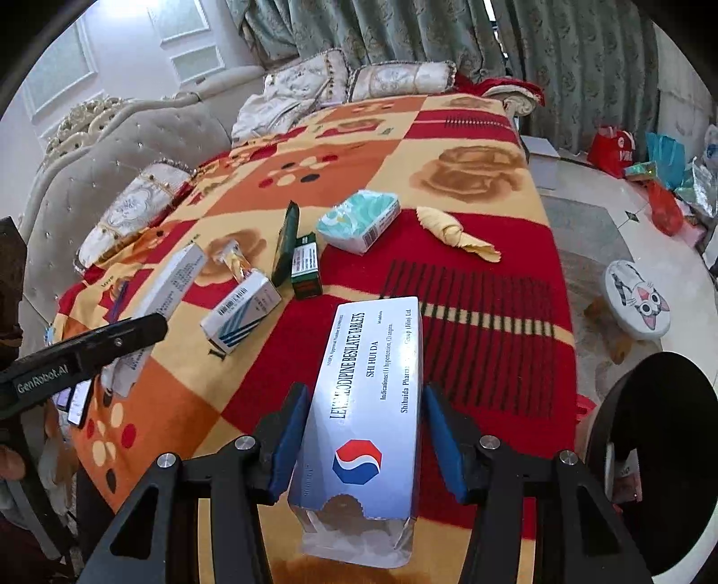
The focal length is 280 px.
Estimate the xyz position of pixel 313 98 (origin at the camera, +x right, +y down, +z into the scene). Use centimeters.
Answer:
(-30.3, -139.0, 131.2)

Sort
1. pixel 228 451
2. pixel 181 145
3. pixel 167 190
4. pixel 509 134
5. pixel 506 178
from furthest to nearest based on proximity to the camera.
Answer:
pixel 181 145
pixel 167 190
pixel 509 134
pixel 506 178
pixel 228 451

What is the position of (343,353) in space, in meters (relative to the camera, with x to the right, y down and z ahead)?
(-0.008, 0.016, 0.126)

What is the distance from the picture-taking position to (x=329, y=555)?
0.07 metres

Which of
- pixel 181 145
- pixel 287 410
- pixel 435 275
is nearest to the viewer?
pixel 287 410

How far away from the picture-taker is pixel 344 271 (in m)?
0.25

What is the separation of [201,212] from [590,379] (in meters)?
1.00

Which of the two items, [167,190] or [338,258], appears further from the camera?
[167,190]

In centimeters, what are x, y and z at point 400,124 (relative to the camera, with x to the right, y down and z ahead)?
(8.9, -44.0, 50.7)

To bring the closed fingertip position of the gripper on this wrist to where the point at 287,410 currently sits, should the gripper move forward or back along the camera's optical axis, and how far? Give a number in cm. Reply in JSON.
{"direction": "back", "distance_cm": 3.6}

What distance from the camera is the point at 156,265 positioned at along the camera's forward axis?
389mm

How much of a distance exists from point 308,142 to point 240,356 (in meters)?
0.57

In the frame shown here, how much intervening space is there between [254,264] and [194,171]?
1.12 meters

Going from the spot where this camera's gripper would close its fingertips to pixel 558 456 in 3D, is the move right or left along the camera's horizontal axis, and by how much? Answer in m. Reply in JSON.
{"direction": "right", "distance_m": 0.059}

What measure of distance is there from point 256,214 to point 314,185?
0.319 feet

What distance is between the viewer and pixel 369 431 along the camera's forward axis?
0.10 meters

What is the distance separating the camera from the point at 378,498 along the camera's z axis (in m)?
0.08

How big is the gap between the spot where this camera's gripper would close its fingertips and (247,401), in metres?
0.10

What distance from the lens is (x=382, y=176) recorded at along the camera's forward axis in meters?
0.35

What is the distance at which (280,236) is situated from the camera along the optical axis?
279mm

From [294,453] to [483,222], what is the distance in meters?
0.26

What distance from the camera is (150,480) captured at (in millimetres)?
50

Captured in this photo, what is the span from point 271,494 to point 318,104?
75.03 inches

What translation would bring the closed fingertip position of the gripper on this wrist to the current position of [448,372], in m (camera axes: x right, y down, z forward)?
(0.055, -0.003, 0.039)

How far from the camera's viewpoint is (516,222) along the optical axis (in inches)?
9.33

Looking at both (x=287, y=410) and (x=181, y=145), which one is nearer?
(x=287, y=410)

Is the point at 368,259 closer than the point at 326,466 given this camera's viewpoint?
No
